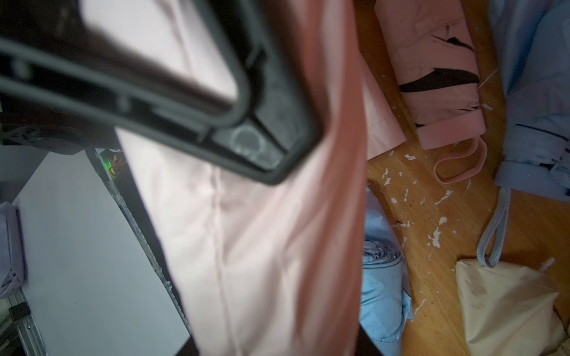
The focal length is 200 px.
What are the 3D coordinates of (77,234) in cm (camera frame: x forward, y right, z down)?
(39.7, -40.1, 11.4)

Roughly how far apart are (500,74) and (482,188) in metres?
0.112

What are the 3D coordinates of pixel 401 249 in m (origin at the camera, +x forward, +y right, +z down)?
(0.233, 0.144, 0.082)

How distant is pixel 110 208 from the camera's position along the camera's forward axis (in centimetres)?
36.9

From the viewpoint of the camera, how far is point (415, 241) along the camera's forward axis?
0.751 feet

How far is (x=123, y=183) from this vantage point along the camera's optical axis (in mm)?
353

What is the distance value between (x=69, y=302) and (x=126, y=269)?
0.611ft

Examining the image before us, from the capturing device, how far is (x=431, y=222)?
22.4 cm

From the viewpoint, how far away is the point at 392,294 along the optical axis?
189 mm

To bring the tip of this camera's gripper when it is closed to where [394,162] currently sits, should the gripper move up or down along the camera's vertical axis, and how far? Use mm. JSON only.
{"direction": "up", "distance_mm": 63}

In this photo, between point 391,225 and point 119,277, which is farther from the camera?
point 119,277

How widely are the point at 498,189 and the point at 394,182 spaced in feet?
0.314

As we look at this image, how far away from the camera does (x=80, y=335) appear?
401mm

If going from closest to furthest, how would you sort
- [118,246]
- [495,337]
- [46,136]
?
[495,337] → [46,136] → [118,246]

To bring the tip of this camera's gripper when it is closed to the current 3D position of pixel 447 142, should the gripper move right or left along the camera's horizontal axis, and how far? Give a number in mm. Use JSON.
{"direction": "right", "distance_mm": 168}

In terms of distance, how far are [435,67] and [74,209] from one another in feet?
2.029

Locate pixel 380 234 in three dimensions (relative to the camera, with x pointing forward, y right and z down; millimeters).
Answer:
(220, 112, 62)

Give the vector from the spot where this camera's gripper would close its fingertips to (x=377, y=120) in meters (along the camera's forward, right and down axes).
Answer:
(0.115, 0.104, -0.103)

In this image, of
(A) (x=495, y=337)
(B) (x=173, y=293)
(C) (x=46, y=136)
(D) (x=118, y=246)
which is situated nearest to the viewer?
(A) (x=495, y=337)

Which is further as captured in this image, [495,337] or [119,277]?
[119,277]

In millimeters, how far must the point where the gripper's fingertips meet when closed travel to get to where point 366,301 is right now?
145

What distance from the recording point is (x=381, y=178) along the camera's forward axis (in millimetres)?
238

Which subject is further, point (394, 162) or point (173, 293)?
point (173, 293)

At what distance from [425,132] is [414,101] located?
3.2 cm

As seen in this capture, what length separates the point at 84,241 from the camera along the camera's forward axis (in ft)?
1.286

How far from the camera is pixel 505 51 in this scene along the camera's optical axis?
0.192 meters

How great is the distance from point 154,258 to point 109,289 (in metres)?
0.130
